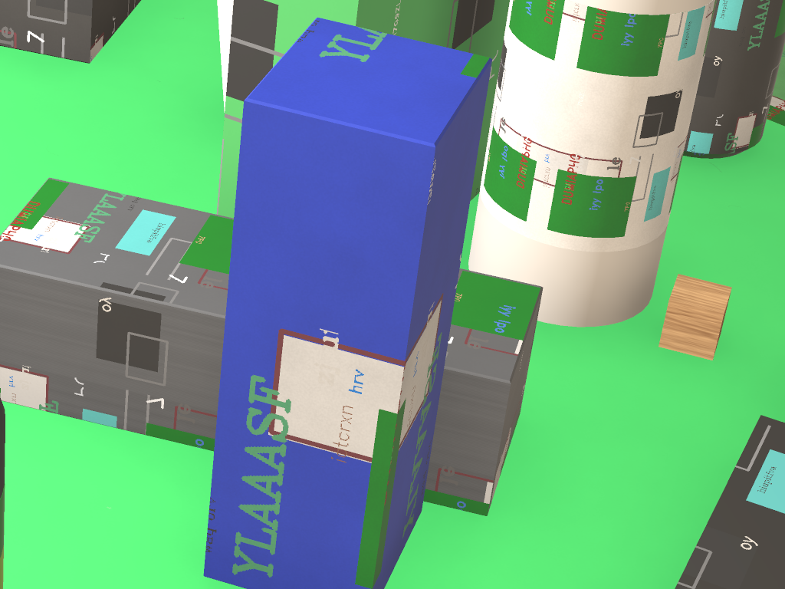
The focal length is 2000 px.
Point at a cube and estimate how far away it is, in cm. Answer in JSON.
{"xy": [694, 317], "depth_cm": 88.9}
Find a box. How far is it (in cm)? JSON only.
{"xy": [339, 305], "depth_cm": 65.6}
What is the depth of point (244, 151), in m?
0.638
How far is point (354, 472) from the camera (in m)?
0.688
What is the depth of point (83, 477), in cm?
77.4
